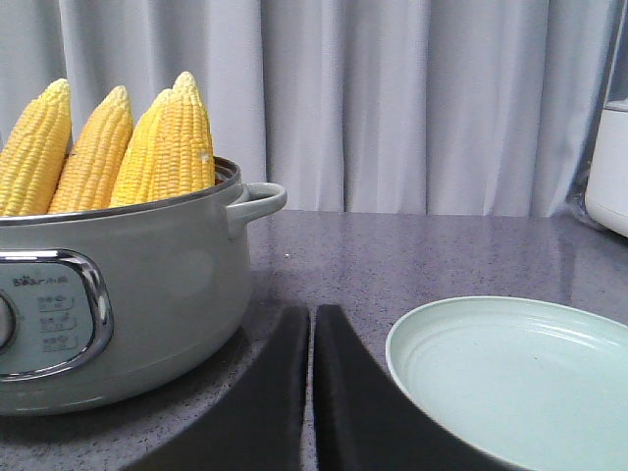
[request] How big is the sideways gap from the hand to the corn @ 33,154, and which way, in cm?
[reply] Looks like 22.3 centimetres to the left.
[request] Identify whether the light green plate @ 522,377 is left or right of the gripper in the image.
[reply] The light green plate @ 522,377? right.
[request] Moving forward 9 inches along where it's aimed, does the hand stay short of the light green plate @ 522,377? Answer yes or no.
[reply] No.
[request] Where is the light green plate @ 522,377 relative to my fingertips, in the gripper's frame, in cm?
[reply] Go 14.5 centimetres to the right, 15.3 centimetres down and 17.7 centimetres forward.
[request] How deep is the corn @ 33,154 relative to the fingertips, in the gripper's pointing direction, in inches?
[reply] Around 11.4 inches to go.
